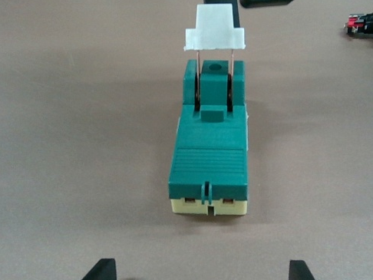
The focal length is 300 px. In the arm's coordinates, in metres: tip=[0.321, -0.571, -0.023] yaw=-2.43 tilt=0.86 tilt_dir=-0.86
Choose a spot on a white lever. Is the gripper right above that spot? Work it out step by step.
White lever: at (213, 30)
Spot straight below the gripper: (203, 278)
Error right in the image ≈ 0.006 m
Error up in the image ≈ 0.137 m
Image right, in the arm's axes = (cos(yaw), sin(yaw)) = (cos(-2.43), sin(-2.43)) = (-0.757, -0.653)
Image up, in the arm's axes = (-sin(yaw), cos(yaw)) = (0.653, -0.757)
Move = error right · image right + error up · image up = 0.006 · (-0.757, -0.653) + 0.137 · (0.653, -0.757) = (0.085, -0.108) m
Goal = tip + move = (0.321, -0.571) + (0.085, -0.108) = (0.406, -0.679) m
Distance to move = √(0.085² + (-0.108)²) = 0.137 m
Lined up (within 0.02 m)? 0.137 ≥ 0.02, so no
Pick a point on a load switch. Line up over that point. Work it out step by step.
Load switch: at (209, 153)
Spot straight below the gripper: (203, 278)
Error right in the image ≈ 0.004 m
Error up in the image ≈ 0.055 m
Image right, in the arm's axes = (cos(yaw), sin(yaw)) = (cos(-2.43), sin(-2.43)) = (-0.757, -0.653)
Image up, in the arm's axes = (-sin(yaw), cos(yaw)) = (0.653, -0.757)
Move = error right · image right + error up · image up = 0.004 · (-0.757, -0.653) + 0.055 · (0.653, -0.757) = (0.033, -0.044) m
Goal = tip + move = (0.321, -0.571) + (0.033, -0.044) = (0.354, -0.615) m
Distance to move = √(0.033² + (-0.044)²) = 0.055 m
Lined up before moving (within 0.02 m)? 0.055 ≥ 0.02, so no
